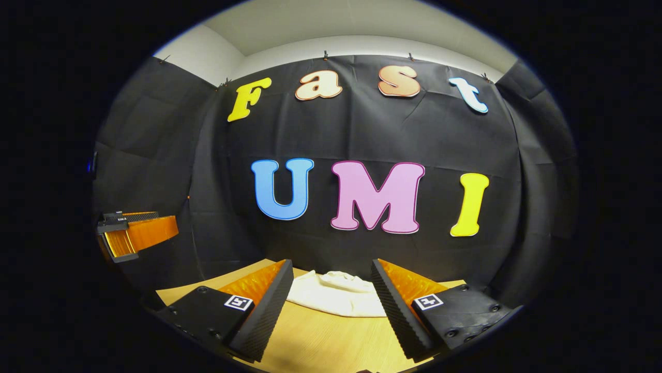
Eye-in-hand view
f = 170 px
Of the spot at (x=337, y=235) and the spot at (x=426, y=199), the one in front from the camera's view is the spot at (x=426, y=199).
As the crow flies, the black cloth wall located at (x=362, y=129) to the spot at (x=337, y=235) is 52.7 centimeters.
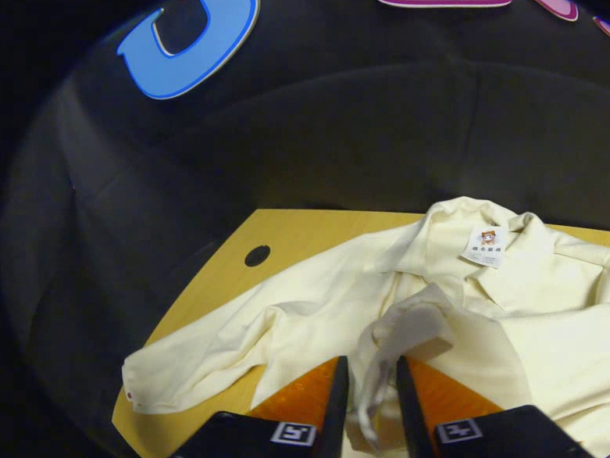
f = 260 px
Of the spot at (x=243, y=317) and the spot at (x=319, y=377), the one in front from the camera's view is the spot at (x=319, y=377).
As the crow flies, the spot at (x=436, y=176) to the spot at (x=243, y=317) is 33.0 centimeters.
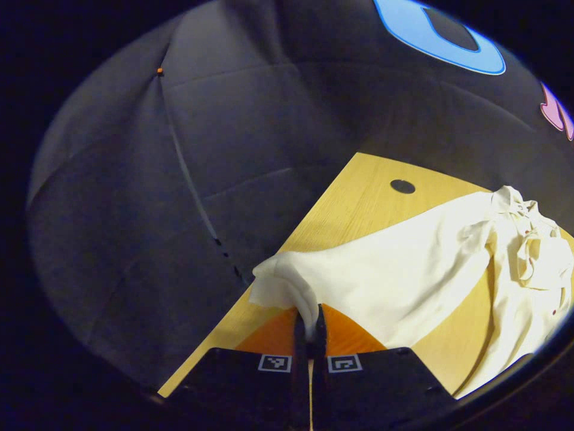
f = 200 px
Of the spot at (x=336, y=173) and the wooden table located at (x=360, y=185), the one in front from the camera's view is the wooden table located at (x=360, y=185).
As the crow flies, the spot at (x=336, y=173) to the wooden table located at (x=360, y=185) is 18.6 centimeters.
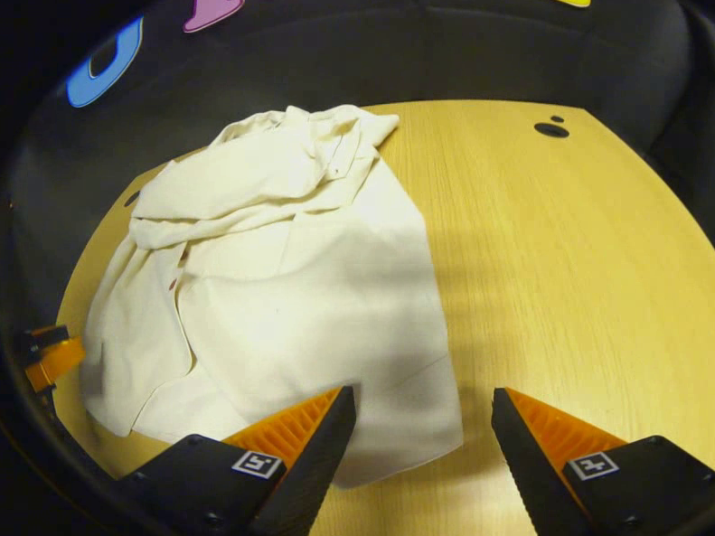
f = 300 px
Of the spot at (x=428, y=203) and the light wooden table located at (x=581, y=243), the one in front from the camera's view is the light wooden table located at (x=581, y=243).
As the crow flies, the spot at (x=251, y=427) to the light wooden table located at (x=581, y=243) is 29.2 centimeters.
